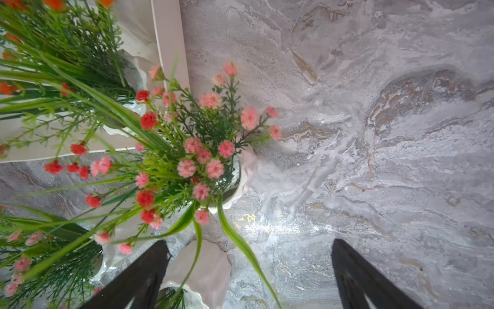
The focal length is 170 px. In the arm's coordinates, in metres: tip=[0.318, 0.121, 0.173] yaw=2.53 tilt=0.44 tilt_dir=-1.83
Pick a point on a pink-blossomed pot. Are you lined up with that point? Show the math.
Pink-blossomed pot: pixel (206, 285)
Spot straight below the gripper: (266, 183)
Error right in the image ≈ -0.068 m
Error up in the image ≈ -0.109 m
Image right, in the arm's axes = (cos(yaw), sin(yaw)) = (cos(2.53), sin(2.53)) = (-0.819, 0.574)
Image up, in the arm's axes = (-sin(yaw), cos(yaw)) = (-0.574, -0.819)
Move = error right × image right + error up × image up = -0.068 × (-0.819, 0.574) + (-0.109) × (-0.574, -0.819) = (0.118, 0.050) m
Target = tip + move = (0.318, 0.121) + (0.118, 0.050) = (0.436, 0.171) m
Distance to move = √(0.118² + 0.050²) = 0.128 m
Lined up (within 0.02 m)? 0.128 ≥ 0.02, so no
